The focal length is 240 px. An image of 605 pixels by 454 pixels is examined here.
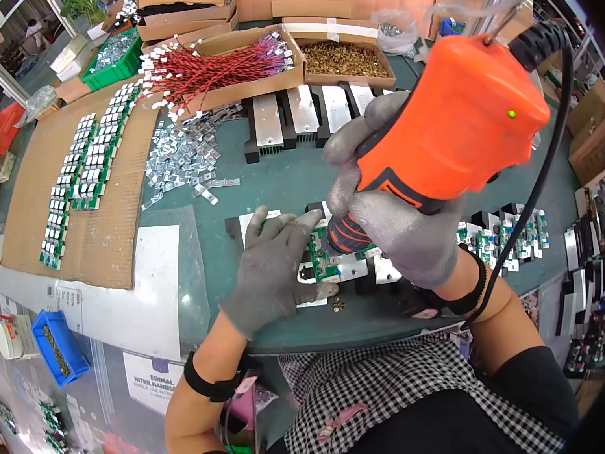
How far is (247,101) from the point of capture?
38.4 centimetres

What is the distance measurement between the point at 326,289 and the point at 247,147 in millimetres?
242

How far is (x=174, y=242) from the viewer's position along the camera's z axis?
35.0 centimetres

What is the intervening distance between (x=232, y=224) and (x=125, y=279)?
216mm

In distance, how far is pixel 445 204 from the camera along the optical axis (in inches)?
4.49

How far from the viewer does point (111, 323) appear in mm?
298

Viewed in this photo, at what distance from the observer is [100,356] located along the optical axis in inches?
11.00

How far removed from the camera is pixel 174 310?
1.048 feet

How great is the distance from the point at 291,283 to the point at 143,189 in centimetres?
32.2

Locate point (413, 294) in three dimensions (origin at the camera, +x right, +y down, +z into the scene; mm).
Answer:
(119, 71, 232)

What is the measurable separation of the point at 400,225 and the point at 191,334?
0.34 metres

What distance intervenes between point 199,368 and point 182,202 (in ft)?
0.86

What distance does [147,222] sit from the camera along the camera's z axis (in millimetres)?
359

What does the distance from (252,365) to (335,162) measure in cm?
28.4

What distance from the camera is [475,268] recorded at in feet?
0.61

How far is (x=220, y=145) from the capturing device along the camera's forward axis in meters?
0.40

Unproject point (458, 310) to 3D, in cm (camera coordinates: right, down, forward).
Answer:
(16.8, 8.9, 20.8)

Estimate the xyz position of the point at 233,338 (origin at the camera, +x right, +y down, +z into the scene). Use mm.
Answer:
(-71, 122, 235)
